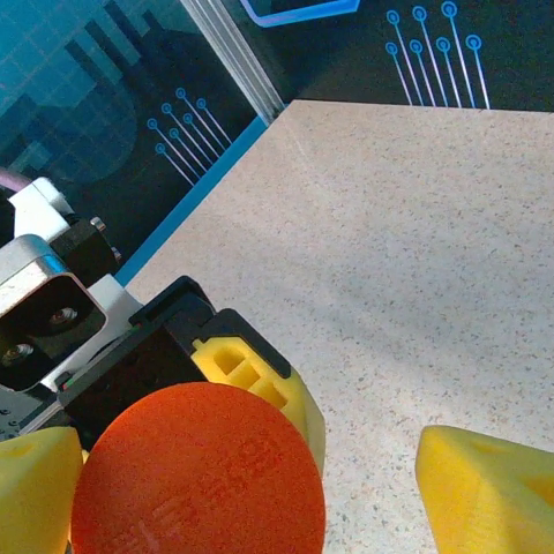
### how far sideways is the orange cap seen at (200, 473) from the tool tip
Give it in centimeters.
left 1cm

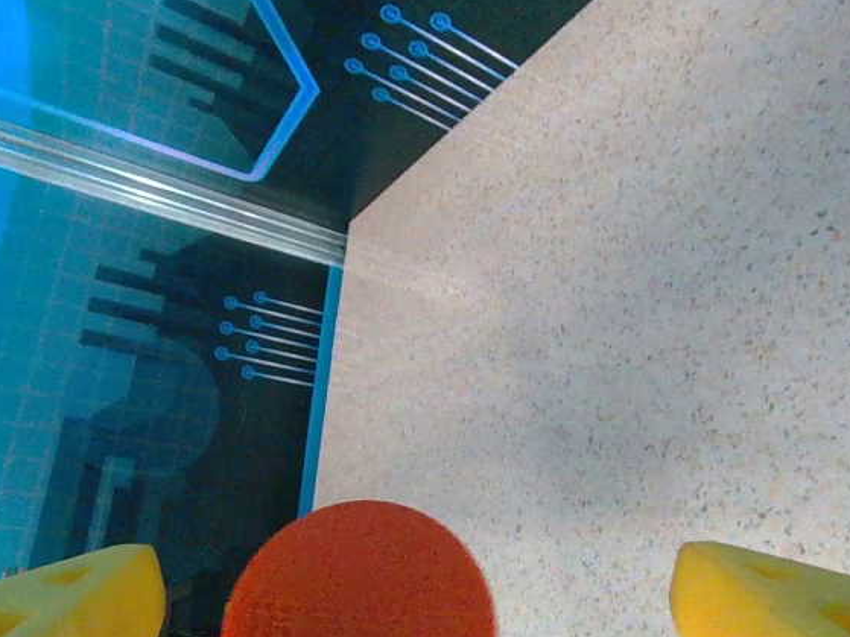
### how far sideways is the round cap seen at (359, 610) from the tool tip
Give it in centimeters.
left 1cm

